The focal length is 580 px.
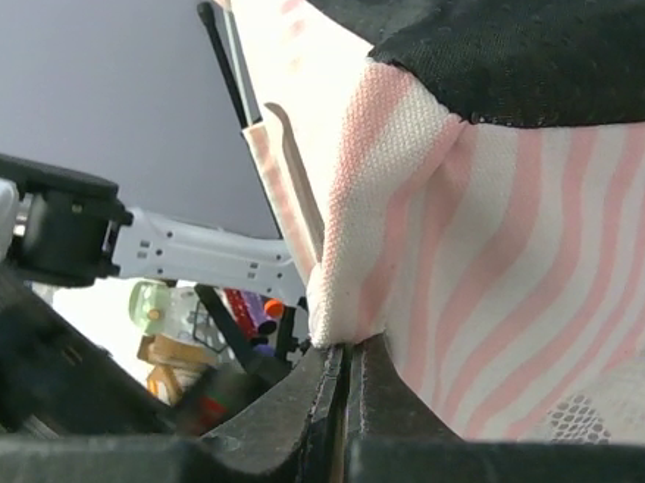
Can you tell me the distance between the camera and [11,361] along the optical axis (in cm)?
22.6

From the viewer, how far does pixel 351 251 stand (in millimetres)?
116

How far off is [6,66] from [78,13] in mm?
116

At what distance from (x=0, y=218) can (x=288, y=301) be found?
27.1 centimetres

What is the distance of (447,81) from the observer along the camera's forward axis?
0.11 metres

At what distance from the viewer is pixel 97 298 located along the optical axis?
2.81 metres

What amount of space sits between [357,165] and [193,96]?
73.5 centimetres

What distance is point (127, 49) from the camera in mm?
736

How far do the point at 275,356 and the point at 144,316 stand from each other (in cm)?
35.9

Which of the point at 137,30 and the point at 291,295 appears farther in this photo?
the point at 137,30

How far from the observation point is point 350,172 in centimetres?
10.8

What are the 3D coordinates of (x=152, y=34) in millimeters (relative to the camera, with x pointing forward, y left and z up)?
(728, 206, 252)

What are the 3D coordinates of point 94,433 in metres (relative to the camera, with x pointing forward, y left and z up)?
(0.224, 0.086, -0.073)

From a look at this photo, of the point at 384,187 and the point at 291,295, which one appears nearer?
the point at 384,187

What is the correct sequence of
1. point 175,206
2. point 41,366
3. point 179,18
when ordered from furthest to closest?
1. point 175,206
2. point 179,18
3. point 41,366

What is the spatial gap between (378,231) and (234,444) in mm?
56

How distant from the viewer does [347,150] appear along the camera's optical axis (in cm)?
10.7

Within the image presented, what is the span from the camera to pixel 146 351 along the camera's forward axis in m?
2.61

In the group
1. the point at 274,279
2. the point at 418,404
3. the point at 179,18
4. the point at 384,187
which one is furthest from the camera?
the point at 179,18

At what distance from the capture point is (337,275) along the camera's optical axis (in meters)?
0.12

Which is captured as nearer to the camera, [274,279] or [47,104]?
[274,279]

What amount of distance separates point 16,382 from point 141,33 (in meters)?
0.59

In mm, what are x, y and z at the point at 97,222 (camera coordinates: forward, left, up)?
(483, 180, 15)
